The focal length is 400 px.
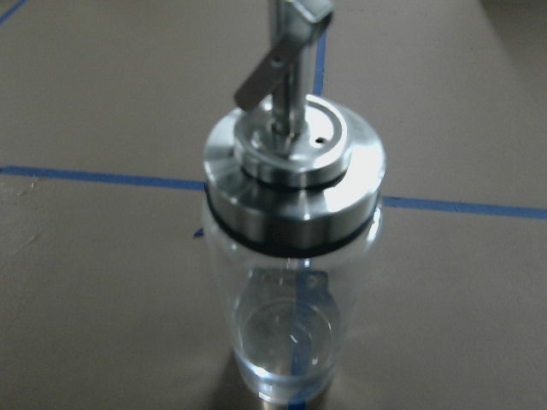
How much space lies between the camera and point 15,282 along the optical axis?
268 mm

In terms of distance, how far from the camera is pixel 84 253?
0.287 m

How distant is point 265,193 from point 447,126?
0.293m

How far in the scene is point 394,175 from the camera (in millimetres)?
327

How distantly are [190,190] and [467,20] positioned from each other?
1.280 ft

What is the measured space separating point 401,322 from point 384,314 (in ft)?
0.038

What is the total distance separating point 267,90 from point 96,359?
209 millimetres

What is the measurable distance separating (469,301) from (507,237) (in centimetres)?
6.6

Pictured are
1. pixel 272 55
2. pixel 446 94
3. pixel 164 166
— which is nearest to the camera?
pixel 272 55

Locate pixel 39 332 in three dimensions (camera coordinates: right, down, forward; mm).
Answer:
(-150, 83, 252)

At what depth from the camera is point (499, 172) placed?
0.334 m

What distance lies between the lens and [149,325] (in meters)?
0.256

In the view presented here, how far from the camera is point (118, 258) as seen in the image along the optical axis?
284mm

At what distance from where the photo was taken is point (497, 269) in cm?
28.2

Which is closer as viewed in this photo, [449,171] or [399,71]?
[449,171]

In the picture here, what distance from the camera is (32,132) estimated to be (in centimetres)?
35.2

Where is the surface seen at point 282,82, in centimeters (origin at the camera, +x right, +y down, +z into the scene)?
(0.2, -3.8, 12.2)

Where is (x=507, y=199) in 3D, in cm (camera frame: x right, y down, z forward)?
(18.7, -0.3, 31.8)

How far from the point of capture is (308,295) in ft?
0.530

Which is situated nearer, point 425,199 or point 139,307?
point 139,307

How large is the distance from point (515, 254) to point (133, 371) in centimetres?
27.5

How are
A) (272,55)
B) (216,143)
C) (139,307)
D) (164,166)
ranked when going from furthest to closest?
(164,166) → (139,307) → (216,143) → (272,55)

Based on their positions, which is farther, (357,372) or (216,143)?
(357,372)
